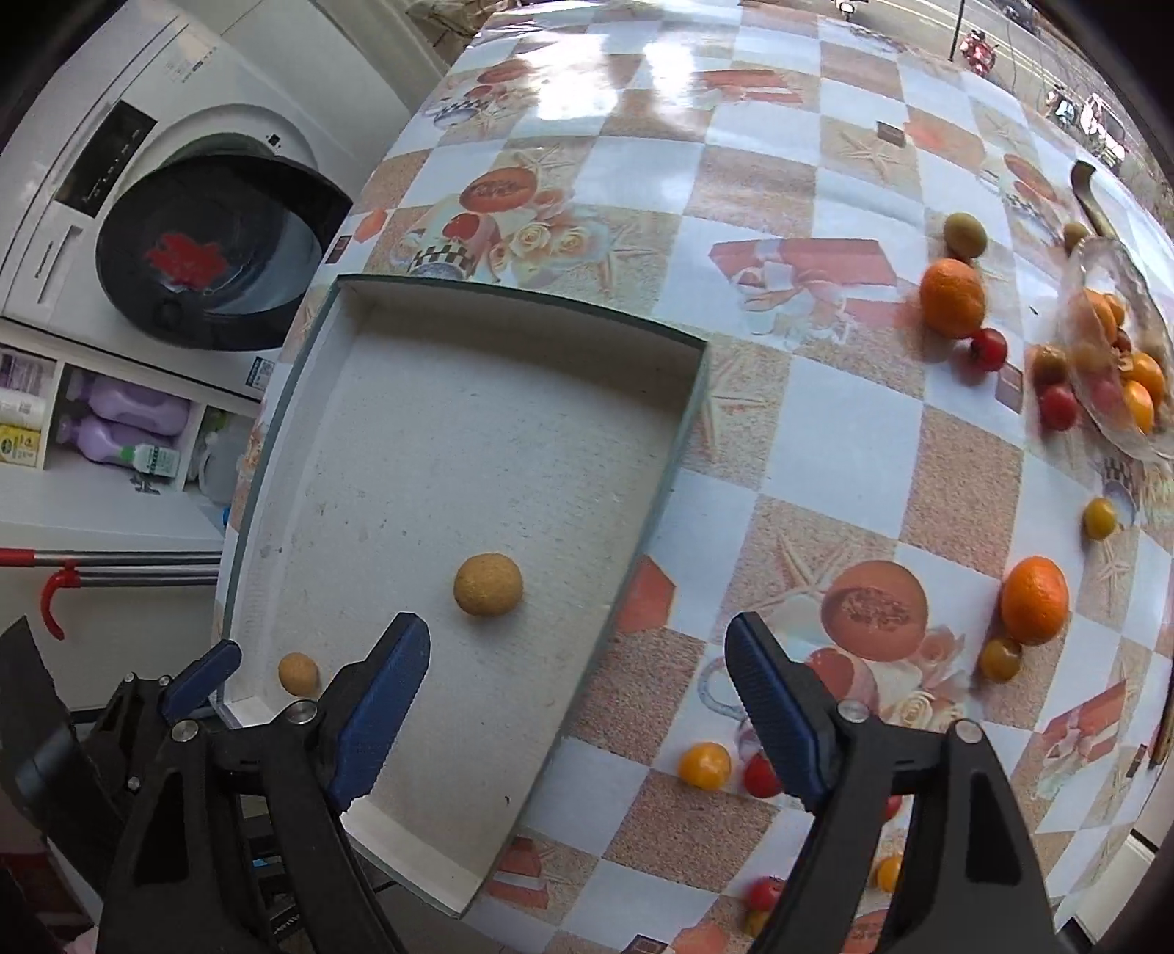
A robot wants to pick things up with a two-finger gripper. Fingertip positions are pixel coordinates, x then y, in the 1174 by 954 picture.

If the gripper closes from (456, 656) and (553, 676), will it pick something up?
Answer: No

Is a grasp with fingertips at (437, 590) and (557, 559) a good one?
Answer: Yes

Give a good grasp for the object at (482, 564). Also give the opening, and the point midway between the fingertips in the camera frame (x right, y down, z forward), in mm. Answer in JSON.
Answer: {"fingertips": [[449, 580], [547, 584]], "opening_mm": 47, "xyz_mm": [-34, 35, 189]}

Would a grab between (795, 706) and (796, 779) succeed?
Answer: No

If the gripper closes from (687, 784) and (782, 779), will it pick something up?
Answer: No

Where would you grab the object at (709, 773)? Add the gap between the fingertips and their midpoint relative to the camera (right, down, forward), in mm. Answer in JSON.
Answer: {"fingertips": [[657, 758], [755, 755]], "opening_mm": 42, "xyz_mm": [55, 107, 162]}

